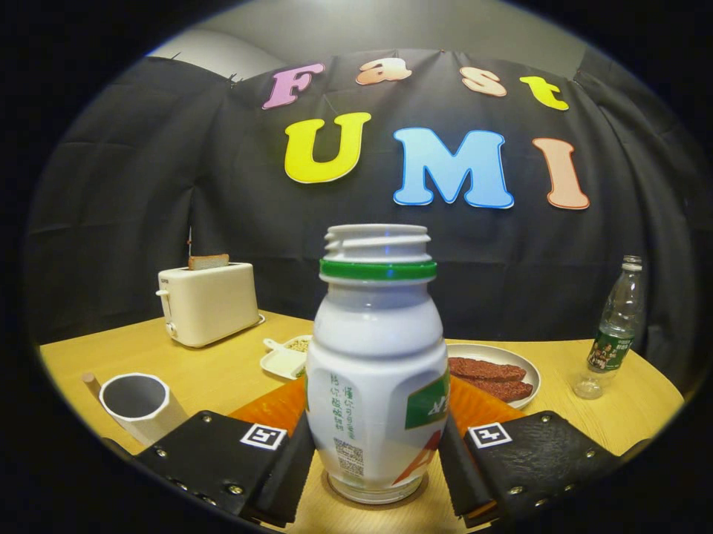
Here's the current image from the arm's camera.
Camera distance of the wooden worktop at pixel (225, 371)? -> Roughly 321 mm.
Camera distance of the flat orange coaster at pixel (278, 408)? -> Roughly 90 mm.
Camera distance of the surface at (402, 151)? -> Roughly 660 mm.
